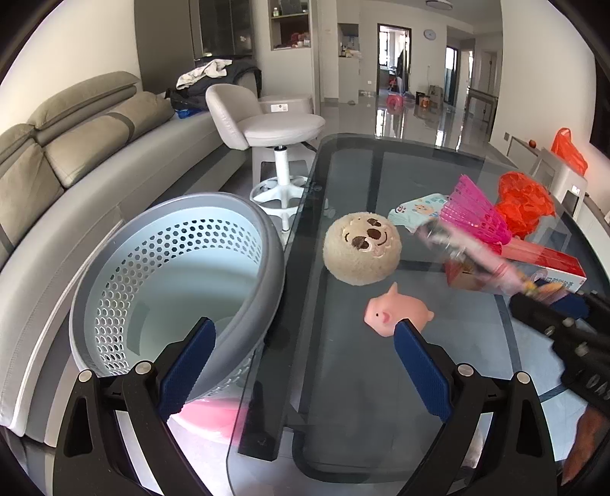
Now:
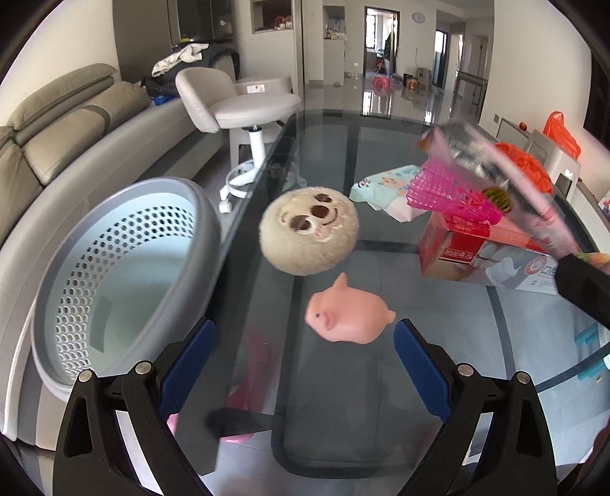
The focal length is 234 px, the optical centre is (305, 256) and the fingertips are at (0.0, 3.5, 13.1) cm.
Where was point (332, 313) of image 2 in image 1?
[390, 312]
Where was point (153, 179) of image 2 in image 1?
[204, 193]
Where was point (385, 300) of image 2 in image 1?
[426, 304]
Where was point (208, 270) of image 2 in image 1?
[280, 280]
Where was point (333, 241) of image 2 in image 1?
[385, 258]
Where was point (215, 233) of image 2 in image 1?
[280, 250]
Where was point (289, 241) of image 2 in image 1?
[353, 257]
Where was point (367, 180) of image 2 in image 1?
[403, 206]
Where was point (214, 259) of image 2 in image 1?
[282, 273]
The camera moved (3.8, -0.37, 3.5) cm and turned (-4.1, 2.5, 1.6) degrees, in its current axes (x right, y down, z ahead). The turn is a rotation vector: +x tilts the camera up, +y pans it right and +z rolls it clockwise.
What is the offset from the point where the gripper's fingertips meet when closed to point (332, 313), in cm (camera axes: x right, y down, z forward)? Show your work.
Match in image 1: (390, 312)
Lens distortion: too large to triangulate
Depth by eye ≈ 12.5 cm
Right of the camera = (x − centre x) × depth / focal length = (332 − 305) × 12.5 / 234 = 1.4 cm
Down from the camera = (y − centre y) × depth / focal length = (313 − 256) × 12.5 / 234 = 3.0 cm
From the fingertips = (right, down, depth) − fingertips = (1.4, 3.0, 12.5) − (0.0, 3.5, 13.1) = (1.4, -0.5, -0.6) cm
Would the fingertips close on that exact spot? yes
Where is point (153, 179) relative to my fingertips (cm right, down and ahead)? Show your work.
Match in image 1: (204, 193)
Lens distortion: too large to triangulate
Depth by eye ≈ 22.9 cm
Right of the camera ≈ -18.3 cm
Down from the camera ≈ -9.3 cm
From the fingertips = (right, down, depth) − fingertips = (-18.3, -9.3, 22.9) − (0.0, 3.5, 13.1) = (-18.3, -12.8, 9.8) cm
Would the fingertips close on that exact spot? no
